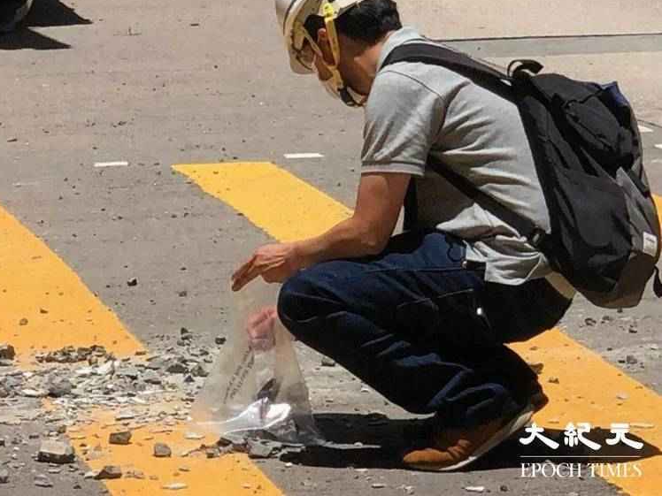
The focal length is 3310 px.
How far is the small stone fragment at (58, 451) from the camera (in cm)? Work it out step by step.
Edge pixels: (37, 451), (75, 455)
Real span: about 10.7 cm
Span in pixels = sqrt((75 - 37)^2 + (455 - 451)^2) = 38 px
Distance from the camera = focal length * real span / span in pixels = 3310 * 10.7 / 38 = 932.0 cm
